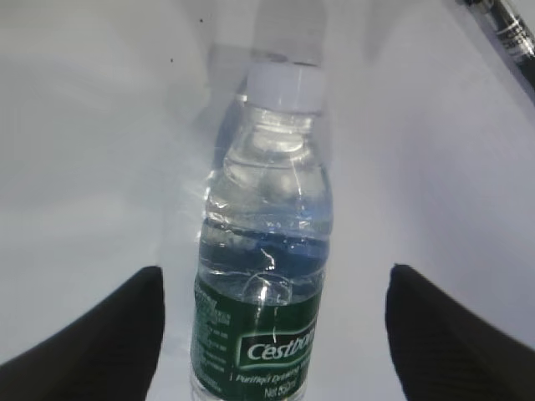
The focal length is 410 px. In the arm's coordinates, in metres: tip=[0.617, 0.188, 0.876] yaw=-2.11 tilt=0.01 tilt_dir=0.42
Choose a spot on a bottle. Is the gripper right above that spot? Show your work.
Bottle: at (268, 223)
Going straight down, the gripper lands at: (275, 223)
Error right in the picture: about -0.004 m
Error up in the picture: about 0.000 m
Picture right, in the arm's axes = (cos(yaw), sin(yaw)) = (cos(-2.11), sin(-2.11)) = (-0.513, -0.858)
Picture up, in the arm's axes = (-sin(yaw), cos(yaw)) = (0.858, -0.513)
Move = error right * picture right + error up * picture up = -0.004 * (-0.513, -0.858) + 0.000 * (0.858, -0.513) = (0.002, 0.003) m
Target = tip + move = (0.617, 0.188) + (0.002, 0.003) = (0.619, 0.191) m
Distance to move = sqrt(0.002^2 + 0.003^2) = 0.004 m
Lined up (within 0.02 m)? 0.004 < 0.02, so yes
